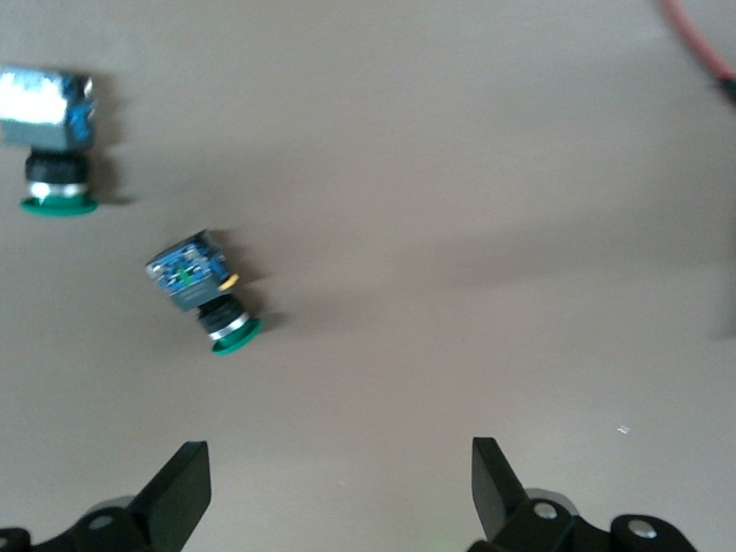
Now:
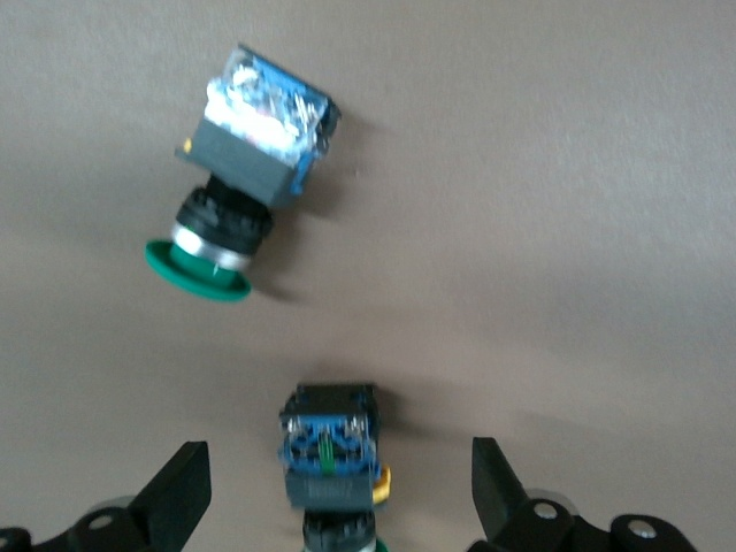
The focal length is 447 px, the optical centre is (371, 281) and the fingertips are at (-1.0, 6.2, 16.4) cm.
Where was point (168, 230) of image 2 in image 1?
[26, 188]
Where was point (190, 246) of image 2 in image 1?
[44, 192]
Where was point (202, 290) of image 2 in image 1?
[65, 211]
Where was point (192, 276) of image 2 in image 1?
[55, 207]
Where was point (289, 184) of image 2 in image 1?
[71, 133]
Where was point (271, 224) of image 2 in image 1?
[88, 160]
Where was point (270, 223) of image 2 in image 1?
[86, 160]
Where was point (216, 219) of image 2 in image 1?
[45, 168]
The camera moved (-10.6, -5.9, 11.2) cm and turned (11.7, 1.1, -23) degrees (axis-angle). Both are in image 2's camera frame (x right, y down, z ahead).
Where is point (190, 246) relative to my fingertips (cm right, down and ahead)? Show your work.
Match in image 1: (44, 192)
Lens distortion: small
With the camera's turn undone = (44, 192) rotated by (-11.7, -1.1, 23) degrees = (88, 164)
Parallax in x = 88 - 190 = -102 px
Pixels from centre = 88 - 371 = -283 px
Depth = (focal length × move right - pixels from centre × move ahead) / parallax = (447 × (-10.6) - (-283) × 11.2) / (-102) = (-4738.2 - (-3169.6)) / (-102) = -1568.6 / (-102) = 15.4 cm
Right of the camera = (x - centre x) × depth / focal length = (190 - 371) × 15.4 / 447 = -6.2 cm
Down from the camera = (y - centre y) × depth / focal length = (246 - 281) × 15.4 / 447 = -1.2 cm
From the fingertips = (right, down, depth) - fingertips = (-6.2, -1.2, 15.4) - (-1.0, 6.2, 16.4) = (-5.2, -7.4, -1.0) cm
Between the fingers? no
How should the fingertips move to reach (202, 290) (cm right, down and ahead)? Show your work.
Match in image 1: (65, 211)
Lens distortion: small
With the camera's turn undone = (65, 211) rotated by (-11.7, -1.1, 23) degrees = (97, 188)
Parallax in x = 97 - 202 = -105 px
Pixels from centre = 97 - 371 = -274 px
Depth = (focal length × move right - pixels from centre × move ahead) / parallax = (447 × (-10.6) - (-274) × 11.2) / (-105) = (-4738.2 - (-3068.8)) / (-105) = -1669.4 / (-105) = 15.9 cm
Right of the camera = (x - centre x) × depth / focal length = (202 - 371) × 15.9 / 447 = -6.0 cm
Down from the camera = (y - centre y) × depth / focal length = (290 - 281) × 15.9 / 447 = 0.3 cm
From the fingertips = (right, down, depth) - fingertips = (-6.0, 0.3, 15.9) - (-1.0, 6.2, 16.4) = (-5.0, -5.9, -0.5) cm
Between the fingers? no
